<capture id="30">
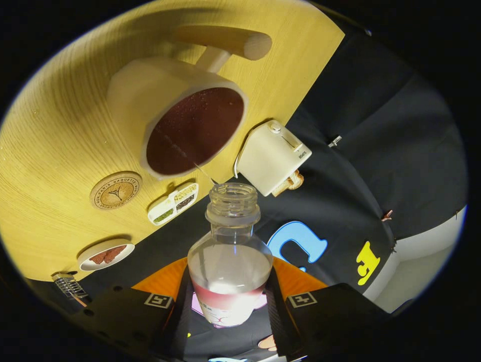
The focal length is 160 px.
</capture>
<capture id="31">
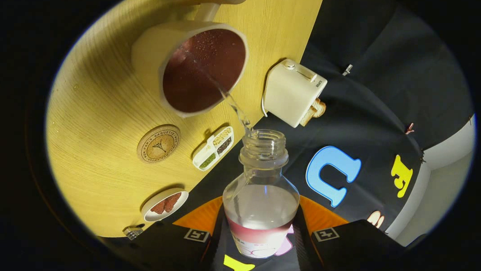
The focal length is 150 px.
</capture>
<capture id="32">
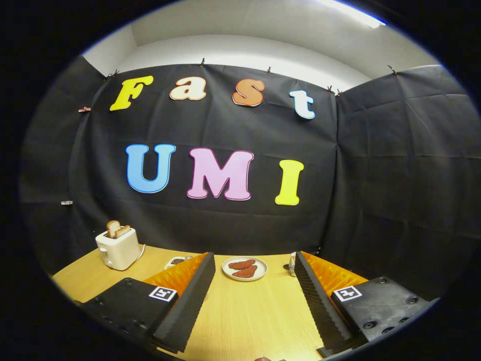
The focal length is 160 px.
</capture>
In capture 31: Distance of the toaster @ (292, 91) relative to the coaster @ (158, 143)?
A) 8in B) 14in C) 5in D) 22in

B

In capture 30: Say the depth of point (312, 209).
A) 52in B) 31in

B

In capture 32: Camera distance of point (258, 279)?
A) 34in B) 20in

B

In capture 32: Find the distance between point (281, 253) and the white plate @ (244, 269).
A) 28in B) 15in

B

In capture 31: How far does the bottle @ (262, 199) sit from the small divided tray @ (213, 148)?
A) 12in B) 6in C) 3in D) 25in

A

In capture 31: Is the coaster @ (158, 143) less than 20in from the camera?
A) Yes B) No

A

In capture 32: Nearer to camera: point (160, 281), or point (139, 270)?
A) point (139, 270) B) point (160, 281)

B

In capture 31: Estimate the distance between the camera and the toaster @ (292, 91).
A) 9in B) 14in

B

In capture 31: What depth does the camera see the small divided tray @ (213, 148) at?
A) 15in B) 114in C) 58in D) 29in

A

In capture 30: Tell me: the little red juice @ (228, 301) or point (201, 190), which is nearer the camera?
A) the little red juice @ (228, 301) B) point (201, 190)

A

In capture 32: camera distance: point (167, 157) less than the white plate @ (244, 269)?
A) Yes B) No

B

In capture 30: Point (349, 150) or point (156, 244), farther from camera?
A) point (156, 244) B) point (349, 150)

B

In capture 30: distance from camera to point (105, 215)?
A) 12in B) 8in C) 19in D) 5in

B

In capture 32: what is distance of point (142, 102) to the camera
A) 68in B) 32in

B

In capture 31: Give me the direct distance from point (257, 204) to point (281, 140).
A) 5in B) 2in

B

